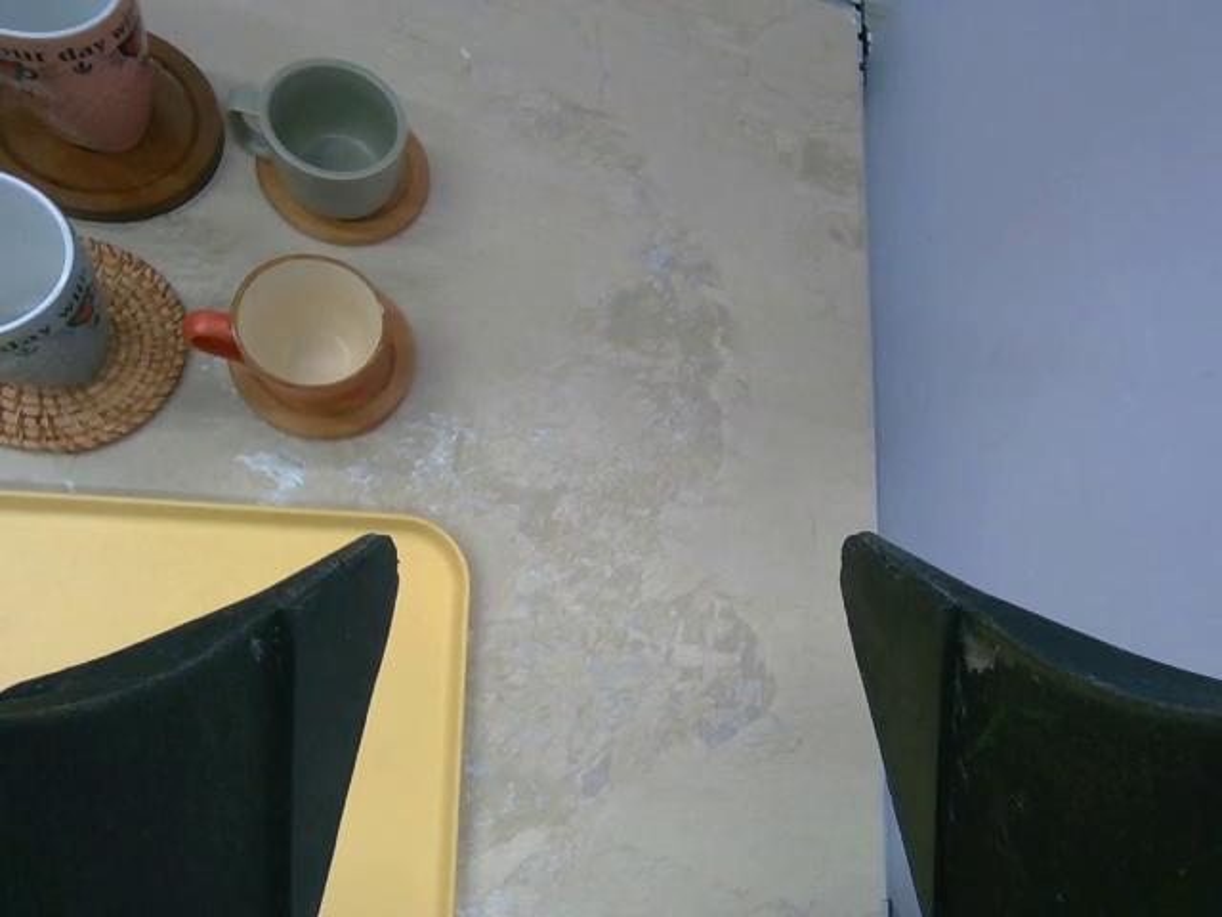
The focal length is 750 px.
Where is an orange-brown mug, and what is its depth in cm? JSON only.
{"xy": [302, 325], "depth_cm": 33.2}
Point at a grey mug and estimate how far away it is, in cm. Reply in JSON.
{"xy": [325, 119], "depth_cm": 39.1}
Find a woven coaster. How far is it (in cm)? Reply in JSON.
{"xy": [96, 415], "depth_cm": 34.4}
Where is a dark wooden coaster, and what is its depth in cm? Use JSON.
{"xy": [308, 425], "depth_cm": 37.2}
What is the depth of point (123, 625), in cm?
33.2
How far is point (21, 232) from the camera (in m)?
0.291
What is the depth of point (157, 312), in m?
0.363
